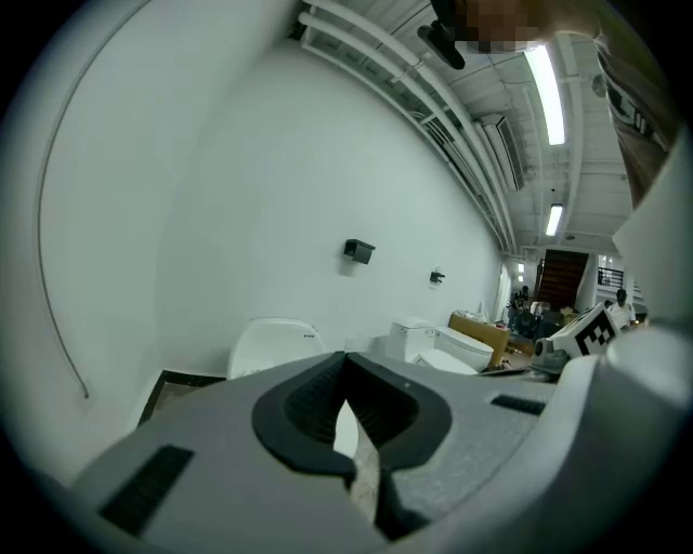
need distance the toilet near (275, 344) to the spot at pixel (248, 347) 11.3 centimetres
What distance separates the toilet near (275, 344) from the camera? 62.2 centimetres
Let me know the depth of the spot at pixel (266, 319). 62.2 centimetres
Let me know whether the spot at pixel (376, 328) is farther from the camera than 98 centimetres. yes
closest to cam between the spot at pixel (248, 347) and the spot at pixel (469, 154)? the spot at pixel (248, 347)
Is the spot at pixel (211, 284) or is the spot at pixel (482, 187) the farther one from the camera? the spot at pixel (482, 187)
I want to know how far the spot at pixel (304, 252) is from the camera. 94.7 centimetres
